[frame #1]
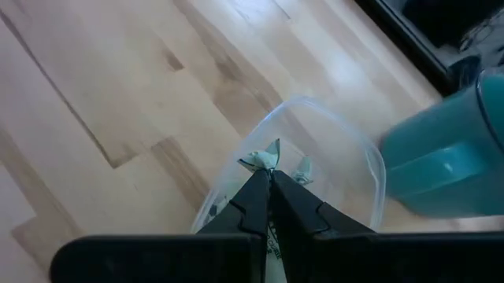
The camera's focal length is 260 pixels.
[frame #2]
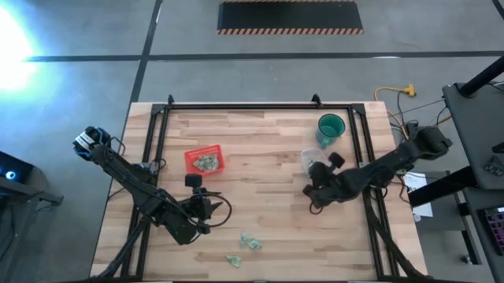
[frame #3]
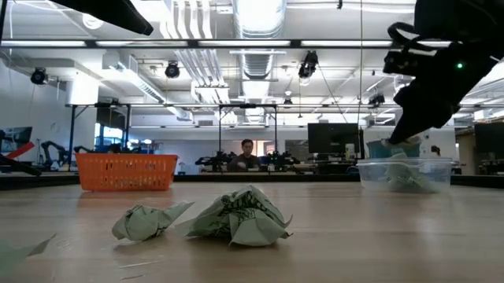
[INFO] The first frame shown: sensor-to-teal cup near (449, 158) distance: 16.8 cm
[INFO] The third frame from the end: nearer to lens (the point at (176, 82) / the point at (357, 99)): the point at (176, 82)
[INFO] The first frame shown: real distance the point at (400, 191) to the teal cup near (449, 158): 4.1 cm
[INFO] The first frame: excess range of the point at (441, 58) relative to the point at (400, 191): 13.9 cm
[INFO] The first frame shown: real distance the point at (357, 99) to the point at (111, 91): 22.9 cm
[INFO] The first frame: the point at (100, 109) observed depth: 17.5 cm
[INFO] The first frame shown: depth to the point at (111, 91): 18.2 cm
